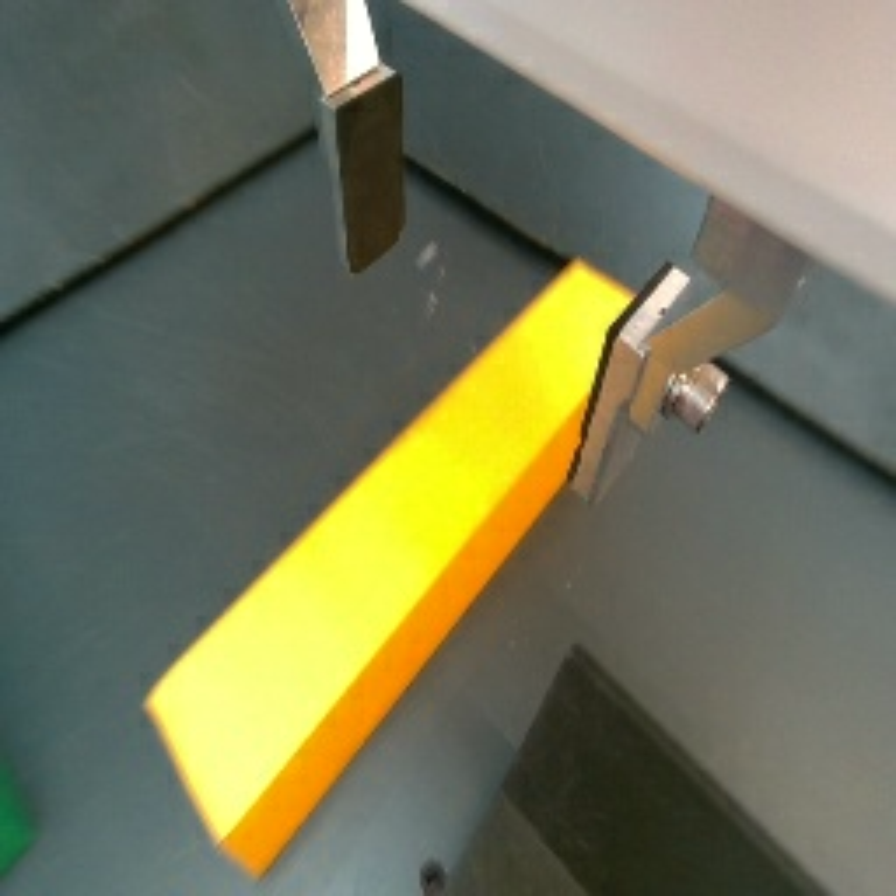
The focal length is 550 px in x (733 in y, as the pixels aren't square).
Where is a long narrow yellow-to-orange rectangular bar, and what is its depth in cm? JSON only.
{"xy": [267, 712], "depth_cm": 14.1}
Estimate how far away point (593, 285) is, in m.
0.23
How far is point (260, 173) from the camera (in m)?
0.33
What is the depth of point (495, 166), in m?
0.30
